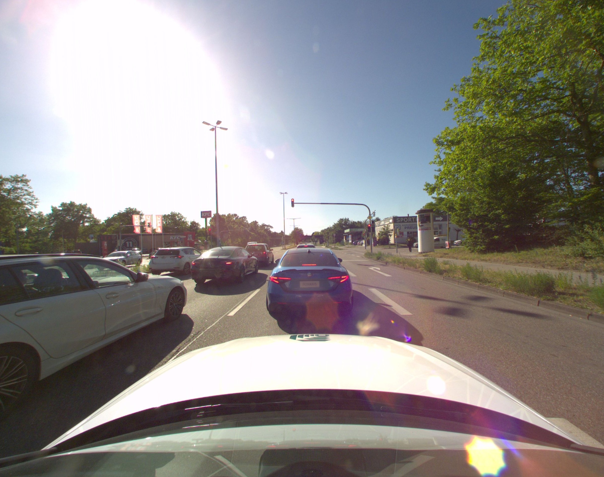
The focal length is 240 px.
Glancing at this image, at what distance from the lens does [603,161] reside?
10.3 meters

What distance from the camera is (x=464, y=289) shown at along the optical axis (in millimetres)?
7680

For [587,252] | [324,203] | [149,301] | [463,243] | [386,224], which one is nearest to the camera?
[149,301]

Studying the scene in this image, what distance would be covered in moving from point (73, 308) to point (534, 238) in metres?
17.9

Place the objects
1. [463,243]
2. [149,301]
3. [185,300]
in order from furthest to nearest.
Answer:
[463,243] > [185,300] > [149,301]

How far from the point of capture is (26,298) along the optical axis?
8.20ft

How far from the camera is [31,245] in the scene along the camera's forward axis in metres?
79.5

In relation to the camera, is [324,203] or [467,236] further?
[324,203]

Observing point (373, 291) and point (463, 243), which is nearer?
point (373, 291)

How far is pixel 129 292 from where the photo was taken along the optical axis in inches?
147

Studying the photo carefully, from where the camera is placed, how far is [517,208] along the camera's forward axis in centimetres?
1280

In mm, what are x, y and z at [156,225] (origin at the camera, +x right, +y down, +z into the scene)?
(-32210, -2730, 54427)

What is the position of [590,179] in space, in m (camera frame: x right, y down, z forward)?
(14.02, -2.82, 11.56)

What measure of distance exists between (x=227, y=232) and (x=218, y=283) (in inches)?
2611

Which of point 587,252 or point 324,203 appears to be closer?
point 587,252

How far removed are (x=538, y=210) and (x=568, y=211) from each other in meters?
2.79

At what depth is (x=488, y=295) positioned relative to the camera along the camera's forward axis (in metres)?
6.73

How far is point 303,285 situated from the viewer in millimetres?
4745

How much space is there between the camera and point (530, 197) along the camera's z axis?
13085 millimetres

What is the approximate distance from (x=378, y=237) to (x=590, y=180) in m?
47.8

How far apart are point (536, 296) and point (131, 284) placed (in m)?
8.71

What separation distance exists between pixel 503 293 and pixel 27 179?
35.4 metres

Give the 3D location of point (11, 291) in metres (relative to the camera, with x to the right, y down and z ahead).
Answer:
(-3.76, 0.67, 3.20)
